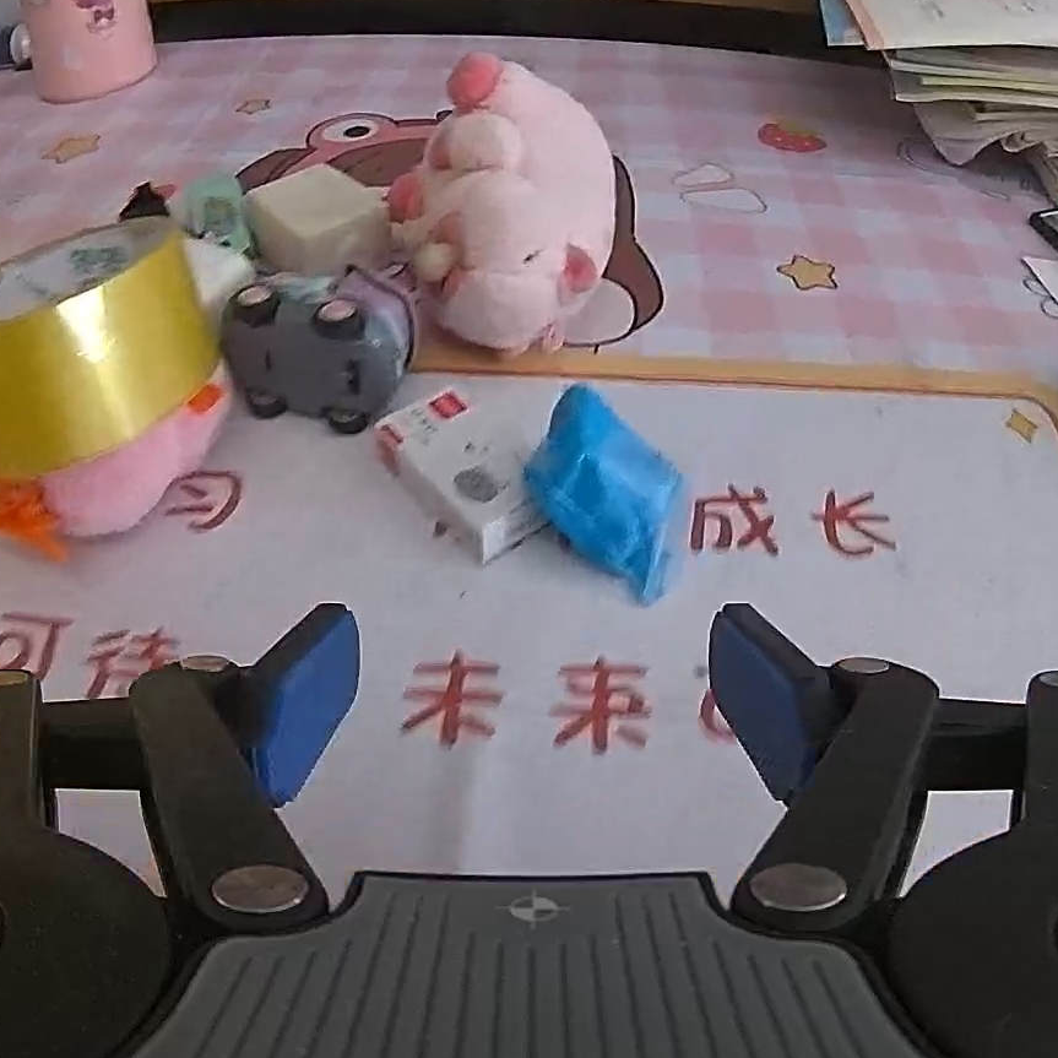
Query: Which side of the pink pig toy, left or right in the camera view, faces away from the tape roll?
a) left
b) right
Result: b)
Query: For a person facing the camera, which one is on their right, the tape roll or the pink pig toy?
a) the pink pig toy
b) the tape roll
Result: b)
